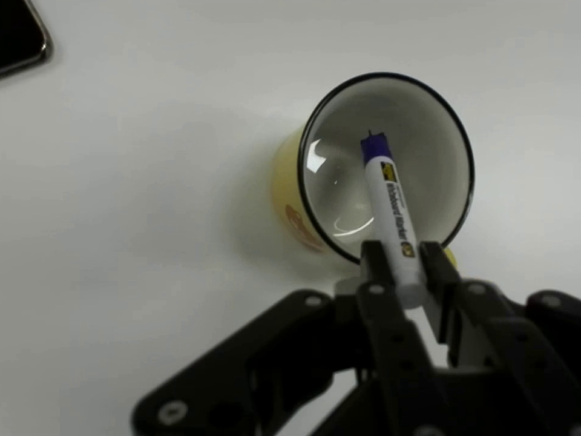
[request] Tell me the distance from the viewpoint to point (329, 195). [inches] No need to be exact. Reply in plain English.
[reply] 11 inches or so.
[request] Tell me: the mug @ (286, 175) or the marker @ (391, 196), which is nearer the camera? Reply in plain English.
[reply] The nearer one is the marker.
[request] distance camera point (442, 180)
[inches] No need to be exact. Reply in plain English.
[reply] Looks like 9 inches.
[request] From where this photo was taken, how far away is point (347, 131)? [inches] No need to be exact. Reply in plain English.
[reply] Approximately 11 inches.
